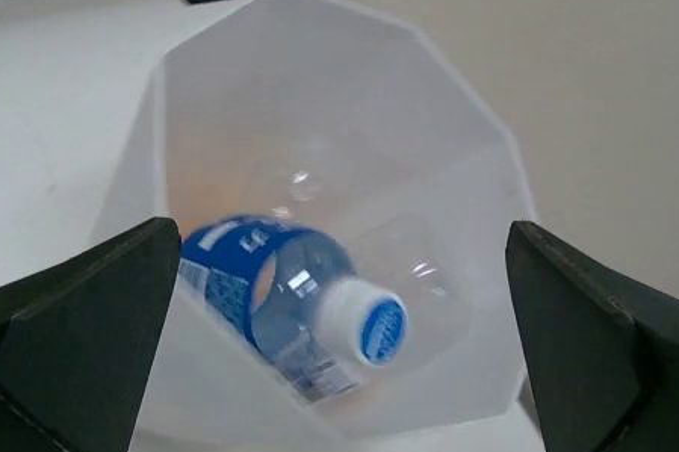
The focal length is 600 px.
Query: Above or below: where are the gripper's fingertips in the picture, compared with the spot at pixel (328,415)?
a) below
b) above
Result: b
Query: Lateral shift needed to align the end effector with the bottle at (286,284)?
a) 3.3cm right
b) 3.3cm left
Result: b
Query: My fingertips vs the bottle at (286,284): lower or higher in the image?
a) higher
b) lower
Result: a
